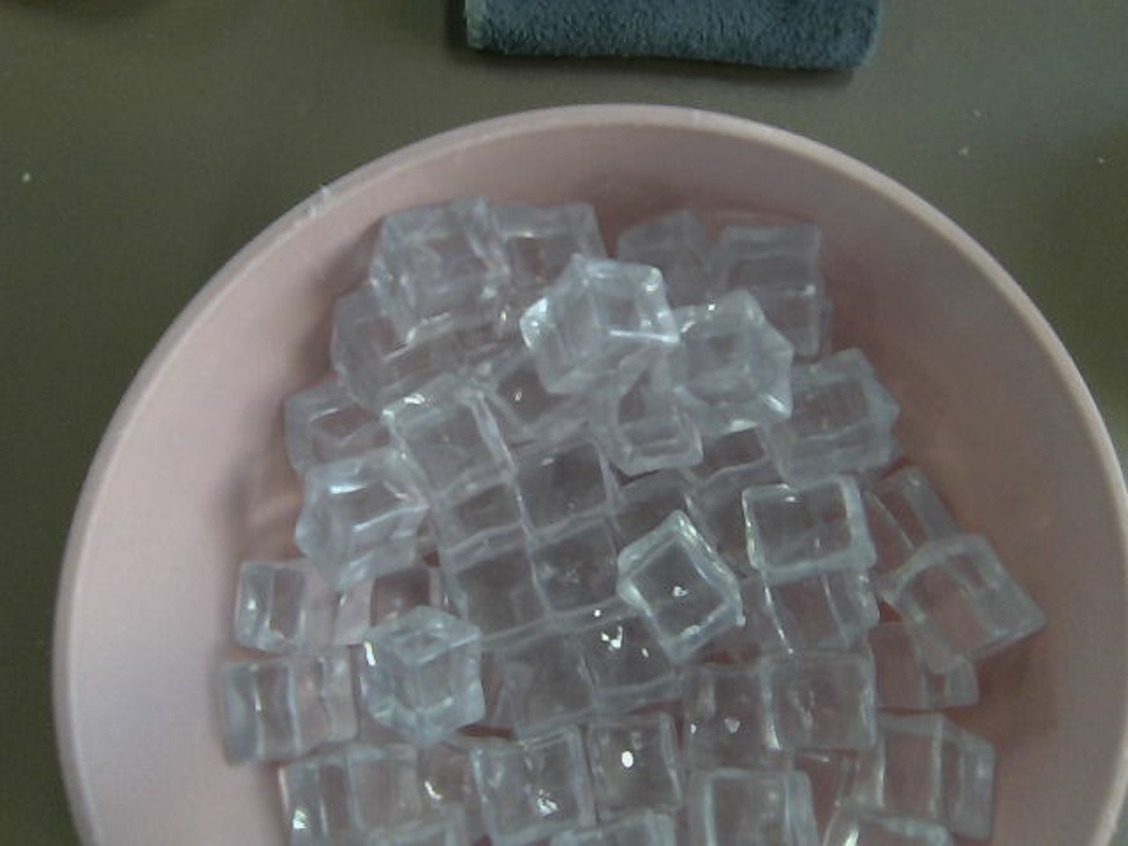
Find the depth of the ice at column 675, row 580. Measure in cm. Format: JSON
Answer:
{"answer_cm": 19}
The ice at column 675, row 580: how wide? Measure in cm. Format: JSON
Answer:
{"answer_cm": 3}
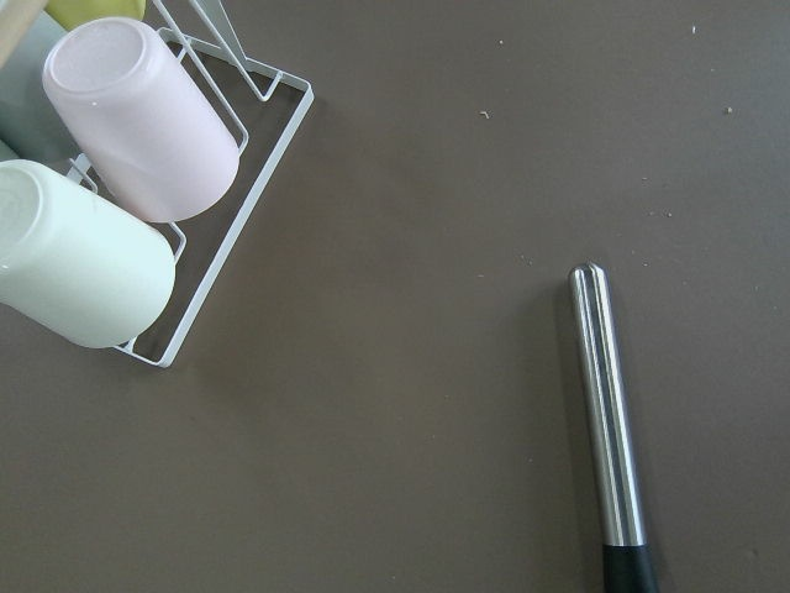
Find the depth of the pink cup at column 157, row 145. Measure in cm. Format: JSON
Answer:
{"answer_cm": 28}
The pink cup at column 157, row 145: how wide? Measure in cm. Format: JSON
Answer:
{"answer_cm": 6}
